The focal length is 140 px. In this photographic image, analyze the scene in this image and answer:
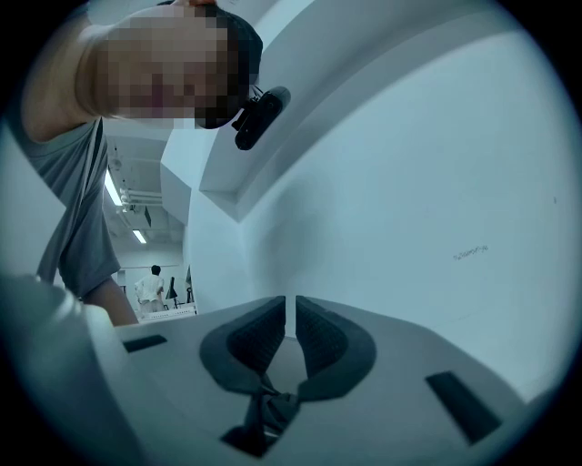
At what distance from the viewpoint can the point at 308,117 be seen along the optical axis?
0.274 m

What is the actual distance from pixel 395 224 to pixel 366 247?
0.181 feet

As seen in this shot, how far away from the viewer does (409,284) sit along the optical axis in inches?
5.82

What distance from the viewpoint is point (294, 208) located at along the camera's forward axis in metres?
0.311

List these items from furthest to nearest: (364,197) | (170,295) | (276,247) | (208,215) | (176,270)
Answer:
(176,270) → (170,295) → (208,215) → (276,247) → (364,197)

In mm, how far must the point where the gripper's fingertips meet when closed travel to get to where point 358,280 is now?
155

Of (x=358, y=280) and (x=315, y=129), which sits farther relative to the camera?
(x=315, y=129)

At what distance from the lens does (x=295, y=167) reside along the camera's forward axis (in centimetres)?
30.9

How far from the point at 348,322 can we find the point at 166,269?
6030 millimetres

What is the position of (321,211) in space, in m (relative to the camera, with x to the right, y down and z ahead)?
(0.059, -0.036, 0.258)

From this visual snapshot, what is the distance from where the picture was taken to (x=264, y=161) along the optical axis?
408 mm

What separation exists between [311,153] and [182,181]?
517 mm

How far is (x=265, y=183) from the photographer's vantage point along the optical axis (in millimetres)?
402

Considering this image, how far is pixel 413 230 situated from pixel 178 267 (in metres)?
6.052

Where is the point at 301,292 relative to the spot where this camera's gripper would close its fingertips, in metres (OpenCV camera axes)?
(0.032, 0.088, 0.188)

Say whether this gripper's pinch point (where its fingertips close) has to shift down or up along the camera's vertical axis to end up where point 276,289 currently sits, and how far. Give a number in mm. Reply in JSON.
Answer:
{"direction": "down", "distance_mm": 110}

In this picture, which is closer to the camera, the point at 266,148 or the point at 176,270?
the point at 266,148

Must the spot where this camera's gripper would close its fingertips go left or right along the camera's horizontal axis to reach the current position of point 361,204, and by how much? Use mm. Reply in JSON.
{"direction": "right", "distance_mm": 119}

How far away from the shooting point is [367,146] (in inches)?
7.38

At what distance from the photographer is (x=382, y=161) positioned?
17.4 cm

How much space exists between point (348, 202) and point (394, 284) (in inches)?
5.74

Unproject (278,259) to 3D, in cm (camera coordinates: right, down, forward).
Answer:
(-3.1, 7.7, 35.2)

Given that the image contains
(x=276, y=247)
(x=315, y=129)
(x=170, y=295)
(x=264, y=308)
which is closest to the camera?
(x=264, y=308)

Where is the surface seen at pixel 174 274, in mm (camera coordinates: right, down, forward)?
(-4221, 1599, 3988)

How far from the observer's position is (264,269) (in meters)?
0.403

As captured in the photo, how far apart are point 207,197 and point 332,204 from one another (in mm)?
490

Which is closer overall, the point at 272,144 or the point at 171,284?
the point at 272,144
